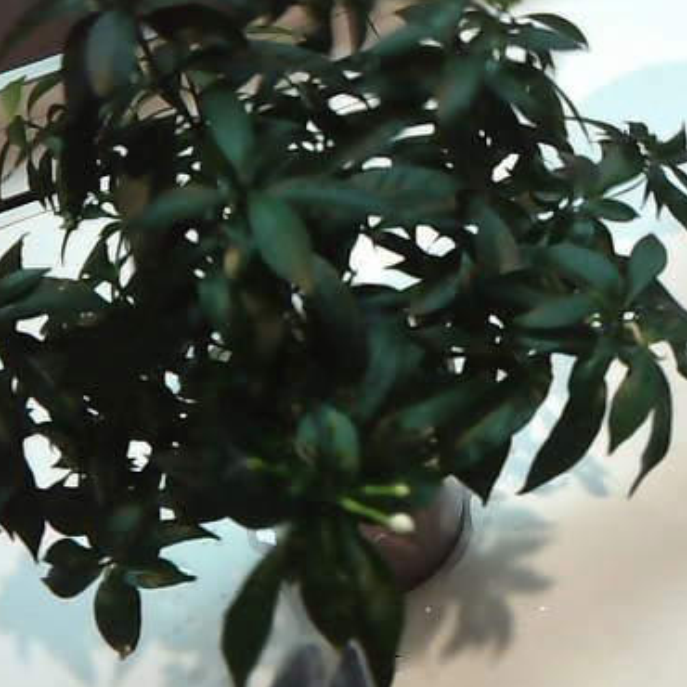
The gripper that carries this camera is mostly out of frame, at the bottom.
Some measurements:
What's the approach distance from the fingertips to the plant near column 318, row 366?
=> 79 mm
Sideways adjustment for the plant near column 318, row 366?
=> Left by 10 mm
